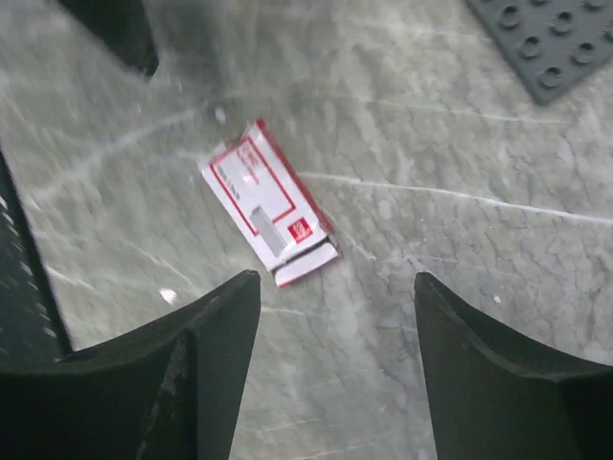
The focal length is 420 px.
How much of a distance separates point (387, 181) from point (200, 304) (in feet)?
0.412

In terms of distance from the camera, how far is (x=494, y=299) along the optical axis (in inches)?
8.06

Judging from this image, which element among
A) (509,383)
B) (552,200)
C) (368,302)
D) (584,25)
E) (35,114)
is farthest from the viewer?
(35,114)

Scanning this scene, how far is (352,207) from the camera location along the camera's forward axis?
21.4 centimetres

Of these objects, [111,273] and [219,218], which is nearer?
[219,218]

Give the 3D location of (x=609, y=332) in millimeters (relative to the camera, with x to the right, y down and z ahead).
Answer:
(153, 52, 194)

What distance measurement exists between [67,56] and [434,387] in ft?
0.812

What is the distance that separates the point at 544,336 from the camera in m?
0.202

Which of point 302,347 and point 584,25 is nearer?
point 584,25

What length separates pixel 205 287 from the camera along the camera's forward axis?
0.794 ft

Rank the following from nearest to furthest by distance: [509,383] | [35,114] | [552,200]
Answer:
[509,383] → [552,200] → [35,114]

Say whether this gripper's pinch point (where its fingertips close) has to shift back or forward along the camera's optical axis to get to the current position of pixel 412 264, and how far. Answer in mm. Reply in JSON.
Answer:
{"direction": "forward", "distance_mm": 63}

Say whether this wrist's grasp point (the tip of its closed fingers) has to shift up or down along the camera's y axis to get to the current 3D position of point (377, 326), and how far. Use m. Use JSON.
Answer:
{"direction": "down", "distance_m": 0.034}

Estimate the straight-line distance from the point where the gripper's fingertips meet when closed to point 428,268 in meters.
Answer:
0.081

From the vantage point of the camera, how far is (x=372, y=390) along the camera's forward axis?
0.754 ft

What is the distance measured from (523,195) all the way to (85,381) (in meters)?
0.195

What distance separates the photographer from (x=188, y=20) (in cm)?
21.7

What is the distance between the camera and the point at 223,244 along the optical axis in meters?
0.235

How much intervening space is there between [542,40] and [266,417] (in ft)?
0.800

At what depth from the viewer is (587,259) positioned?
0.190m

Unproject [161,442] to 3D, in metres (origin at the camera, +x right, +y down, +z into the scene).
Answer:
(-0.025, 0.037, 0.075)

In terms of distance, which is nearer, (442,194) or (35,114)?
(442,194)

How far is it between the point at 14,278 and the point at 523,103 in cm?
30.4

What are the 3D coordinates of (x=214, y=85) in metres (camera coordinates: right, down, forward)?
(-0.047, -0.074, 0.220)

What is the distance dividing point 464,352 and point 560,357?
0.055ft

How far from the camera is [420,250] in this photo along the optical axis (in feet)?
0.688

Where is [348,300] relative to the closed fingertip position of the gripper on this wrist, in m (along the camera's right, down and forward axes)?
(0.012, 0.020, 0.075)
